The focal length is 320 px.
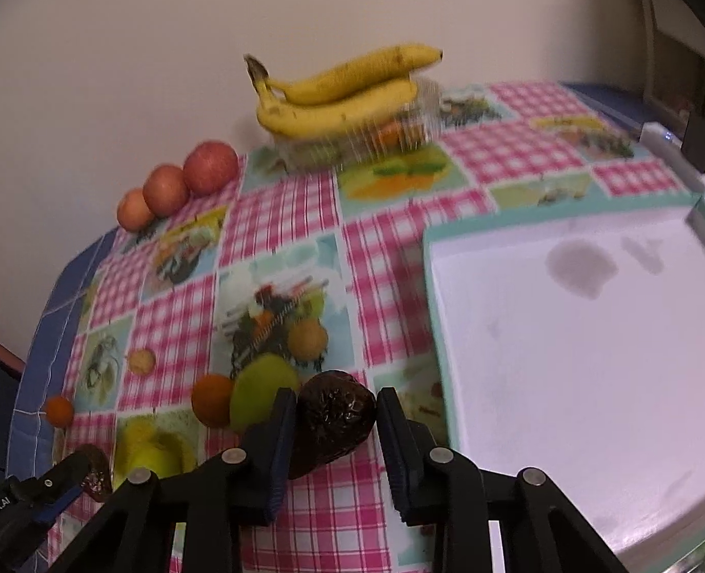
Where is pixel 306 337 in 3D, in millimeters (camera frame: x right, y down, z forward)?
(-28, 31, 189)

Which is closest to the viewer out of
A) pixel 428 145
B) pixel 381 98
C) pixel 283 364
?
pixel 283 364

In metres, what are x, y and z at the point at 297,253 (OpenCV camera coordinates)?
(-0.045, -0.028, 0.258)

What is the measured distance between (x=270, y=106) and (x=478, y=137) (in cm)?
21.6

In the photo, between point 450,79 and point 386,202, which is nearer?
point 386,202

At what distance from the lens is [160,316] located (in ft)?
0.900

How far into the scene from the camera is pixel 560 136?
26.2cm

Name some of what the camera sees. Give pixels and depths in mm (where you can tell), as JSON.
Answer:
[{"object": "white tray", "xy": [437, 297]}, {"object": "green fruit", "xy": [260, 389], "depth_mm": 160}]

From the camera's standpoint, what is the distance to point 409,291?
0.688ft

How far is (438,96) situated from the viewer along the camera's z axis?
0.265 m

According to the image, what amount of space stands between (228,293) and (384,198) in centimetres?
15.7

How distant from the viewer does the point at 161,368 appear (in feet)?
0.773

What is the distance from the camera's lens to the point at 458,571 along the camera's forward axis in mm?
36

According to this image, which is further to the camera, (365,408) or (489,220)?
(489,220)

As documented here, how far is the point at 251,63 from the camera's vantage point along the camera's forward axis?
26.4 centimetres

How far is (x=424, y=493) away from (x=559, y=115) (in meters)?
0.435

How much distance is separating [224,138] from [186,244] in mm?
205

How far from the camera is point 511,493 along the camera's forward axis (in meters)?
0.060
